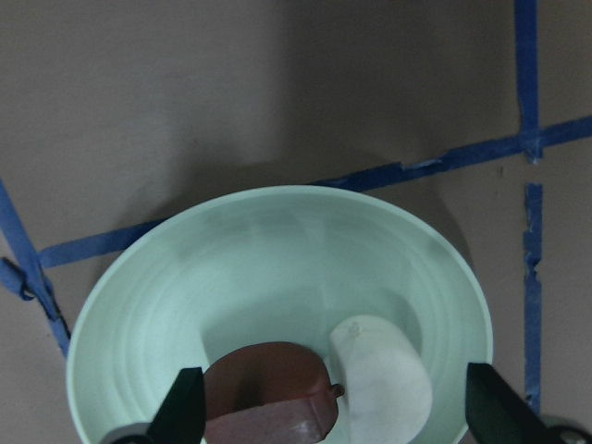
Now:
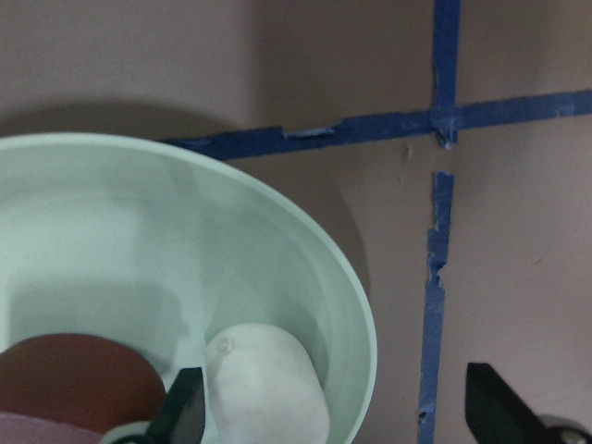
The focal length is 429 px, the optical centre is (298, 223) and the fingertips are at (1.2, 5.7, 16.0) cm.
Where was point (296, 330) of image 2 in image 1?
[404, 322]
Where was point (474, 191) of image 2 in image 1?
[561, 196]
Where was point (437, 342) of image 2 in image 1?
[538, 330]
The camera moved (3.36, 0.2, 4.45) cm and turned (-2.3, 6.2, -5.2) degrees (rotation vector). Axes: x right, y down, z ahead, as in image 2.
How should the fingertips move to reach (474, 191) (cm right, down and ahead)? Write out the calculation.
Match in image 1: (561, 196)
Lens distortion: small
Corrected for the turn = (561, 196) rotated by (2.3, -6.2, 5.2) degrees = (503, 201)
Disparity in x = 503 − 474 = 29 px
Pixels from centre = 503 − 298 = 205 px
Depth = (focal length × move right − pixels from centre × move ahead) ÷ disparity = (429 × 3.36 − 205 × 4.45) ÷ 29 = (1441.44 − 912.25) ÷ 29 = 529.19 ÷ 29 = 18.2 cm
Right of the camera = (x − centre x) × depth ÷ focal length = (474 − 298) × 18.2 ÷ 429 = 7.5 cm
Down from the camera = (y − centre y) × depth ÷ focal length = (191 − 223) × 18.2 ÷ 429 = -1.4 cm
From the fingertips = (right, down, depth) − fingertips = (7.5, -1.4, 18.2) − (1.2, 5.7, 16.0) = (6.3, -7.1, 2.2) cm
Between the fingers? no
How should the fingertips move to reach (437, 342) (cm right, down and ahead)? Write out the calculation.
Match in image 1: (538, 330)
Lens distortion: small
Corrected for the turn = (538, 330) rotated by (2.3, -6.2, 5.2) degrees = (469, 325)
Disparity in x = 469 − 437 = 32 px
Pixels from centre = 469 − 298 = 171 px
Depth = (focal length × move right − pixels from centre × move ahead) ÷ disparity = (429 × 3.36 − 171 × 4.45) ÷ 32 = (1441.44 − 760.95) ÷ 32 = 680.49 ÷ 32 = 21.3 cm
Right of the camera = (x − centre x) × depth ÷ focal length = (437 − 298) × 21.3 ÷ 429 = 6.9 cm
Down from the camera = (y − centre y) × depth ÷ focal length = (342 − 223) × 21.3 ÷ 429 = 5.9 cm
From the fingertips = (right, down, depth) − fingertips = (6.9, 5.9, 21.3) − (1.2, 5.7, 16.0) = (5.7, 0.2, 5.3) cm
Between the fingers? no
